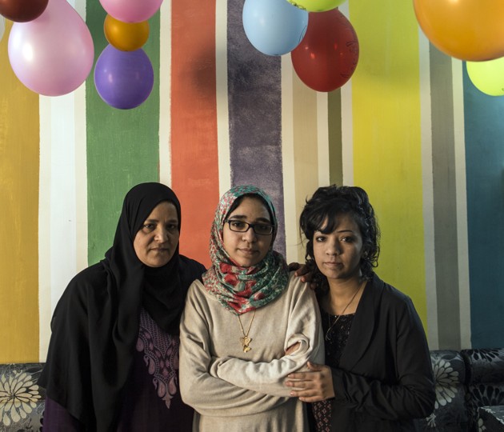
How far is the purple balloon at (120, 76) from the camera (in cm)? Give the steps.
Edges: (114, 47), (115, 108)
Physical size ≈ 25.5 cm
Apparent size = √((115 - 114)² + (108 - 47)²) = 61 px
Focal length ≈ 550 px
Depth = focal length · physical size / apparent size = 550 · 25.5 / 61 = 229.9 cm
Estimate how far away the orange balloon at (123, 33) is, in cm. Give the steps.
Edges: (104, 31), (149, 31)
Physical size ≈ 18.7 cm
Apparent size = 149 - 104 = 45 px
Depth = focal length · physical size / apparent size = 550 · 18.7 / 45 = 228.6 cm
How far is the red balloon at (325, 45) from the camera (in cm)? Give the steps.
Edges: (326, 11), (326, 92)
Physical size ≈ 33.3 cm
Apparent size = 92 - 11 = 81 px
Depth = focal length · physical size / apparent size = 550 · 33.3 / 81 = 226.1 cm
